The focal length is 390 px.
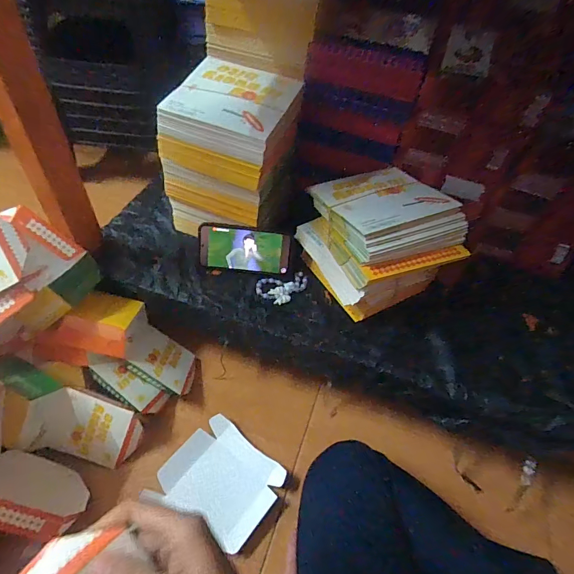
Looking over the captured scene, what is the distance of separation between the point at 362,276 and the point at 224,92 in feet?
1.132

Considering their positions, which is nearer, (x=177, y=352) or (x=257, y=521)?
(x=257, y=521)

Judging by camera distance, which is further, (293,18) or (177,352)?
(177,352)

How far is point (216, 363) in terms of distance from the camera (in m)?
0.712

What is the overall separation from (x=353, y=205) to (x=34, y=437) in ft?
1.892

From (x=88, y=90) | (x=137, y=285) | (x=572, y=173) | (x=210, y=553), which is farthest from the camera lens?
(x=88, y=90)

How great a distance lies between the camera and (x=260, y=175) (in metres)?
0.581

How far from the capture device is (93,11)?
824mm

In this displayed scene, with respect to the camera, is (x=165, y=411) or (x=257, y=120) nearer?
(x=257, y=120)

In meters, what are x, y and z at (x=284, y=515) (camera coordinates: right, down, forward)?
(-0.003, 0.334, 0.565)

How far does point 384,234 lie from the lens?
534 mm

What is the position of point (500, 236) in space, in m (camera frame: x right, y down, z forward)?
(0.396, -0.094, 0.722)

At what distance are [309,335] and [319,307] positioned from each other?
55mm

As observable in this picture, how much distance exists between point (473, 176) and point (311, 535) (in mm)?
602

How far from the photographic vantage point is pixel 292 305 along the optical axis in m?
0.637

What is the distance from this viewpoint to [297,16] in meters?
0.575

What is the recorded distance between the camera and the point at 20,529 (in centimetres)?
47.5

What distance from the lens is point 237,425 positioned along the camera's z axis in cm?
65.5

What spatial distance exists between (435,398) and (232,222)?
1.402ft

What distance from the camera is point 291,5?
569mm

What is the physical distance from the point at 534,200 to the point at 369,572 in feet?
1.950

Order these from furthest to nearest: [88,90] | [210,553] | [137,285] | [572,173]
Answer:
[88,90] → [137,285] → [572,173] → [210,553]

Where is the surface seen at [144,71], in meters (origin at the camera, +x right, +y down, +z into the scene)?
(-0.337, -0.512, 0.916)
